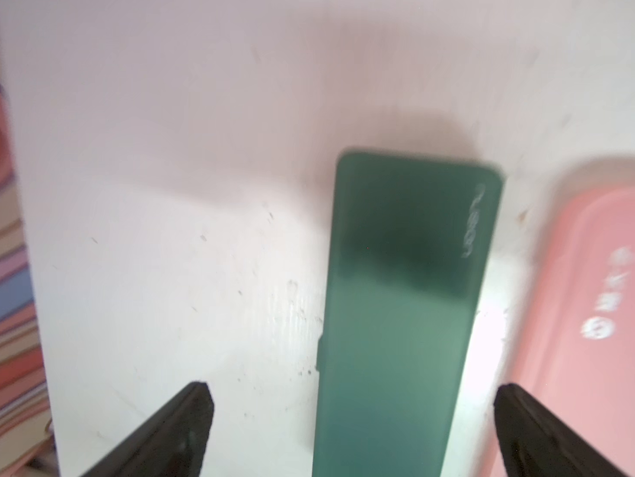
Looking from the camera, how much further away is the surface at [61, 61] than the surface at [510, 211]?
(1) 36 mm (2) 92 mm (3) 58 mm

3

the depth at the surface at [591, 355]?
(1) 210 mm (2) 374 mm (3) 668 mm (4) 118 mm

4

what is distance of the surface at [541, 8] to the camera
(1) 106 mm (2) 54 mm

1

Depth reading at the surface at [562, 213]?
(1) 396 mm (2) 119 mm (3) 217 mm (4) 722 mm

2

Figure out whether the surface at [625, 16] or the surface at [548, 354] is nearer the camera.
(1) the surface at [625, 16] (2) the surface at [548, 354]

1

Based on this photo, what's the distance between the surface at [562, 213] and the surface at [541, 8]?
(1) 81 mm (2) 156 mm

1

